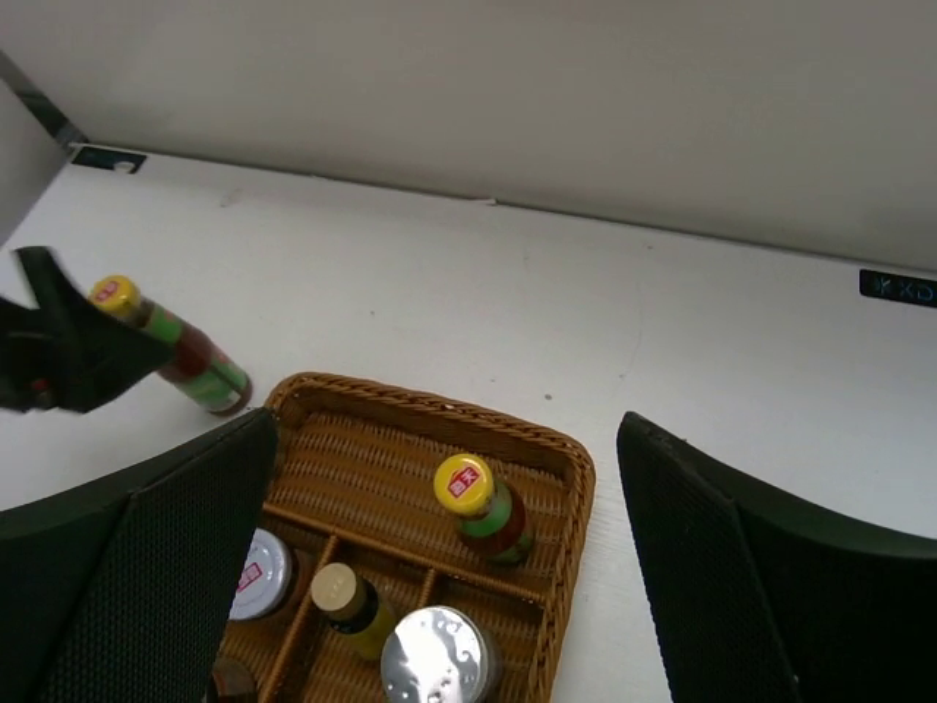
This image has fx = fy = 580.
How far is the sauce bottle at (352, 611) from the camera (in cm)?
34.6
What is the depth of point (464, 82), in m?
0.547
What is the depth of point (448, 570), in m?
0.430
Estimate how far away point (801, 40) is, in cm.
42.6
